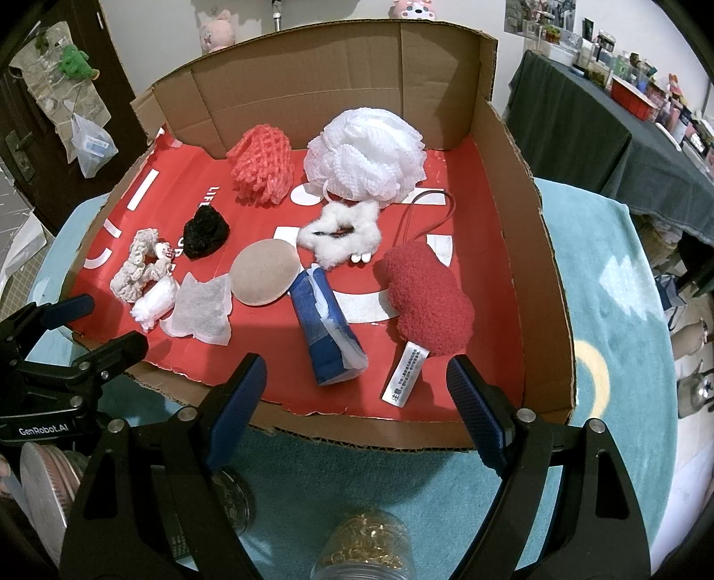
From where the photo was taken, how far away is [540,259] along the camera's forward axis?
0.355 ft

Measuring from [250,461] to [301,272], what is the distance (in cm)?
12.6

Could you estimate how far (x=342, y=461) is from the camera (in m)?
0.13

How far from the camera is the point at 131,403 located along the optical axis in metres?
0.15

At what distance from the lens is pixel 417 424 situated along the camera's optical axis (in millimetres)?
126

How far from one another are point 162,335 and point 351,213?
17.5 centimetres

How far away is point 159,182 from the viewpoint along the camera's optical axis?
9.42 inches

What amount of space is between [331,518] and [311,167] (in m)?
0.25

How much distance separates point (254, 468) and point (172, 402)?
0.258 ft

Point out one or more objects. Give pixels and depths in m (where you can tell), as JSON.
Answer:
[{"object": "red plush pouch", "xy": [428, 299], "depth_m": 0.142}, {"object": "blue tissue pack", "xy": [325, 330], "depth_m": 0.150}, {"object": "dark-covered table", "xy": [575, 120]}, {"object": "fluffy white scrunchie", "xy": [341, 234]}]

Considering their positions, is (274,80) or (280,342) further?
(274,80)

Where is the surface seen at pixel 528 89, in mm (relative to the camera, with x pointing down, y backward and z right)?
(-695, -645, 616)

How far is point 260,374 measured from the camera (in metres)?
0.10

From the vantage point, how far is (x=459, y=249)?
0.19 m

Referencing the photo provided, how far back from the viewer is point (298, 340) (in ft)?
0.54

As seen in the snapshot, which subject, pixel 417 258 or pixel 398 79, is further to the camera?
pixel 398 79

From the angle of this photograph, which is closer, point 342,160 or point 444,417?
point 444,417

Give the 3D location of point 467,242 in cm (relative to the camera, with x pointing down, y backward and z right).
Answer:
(-3.0, -18.7, 8.1)
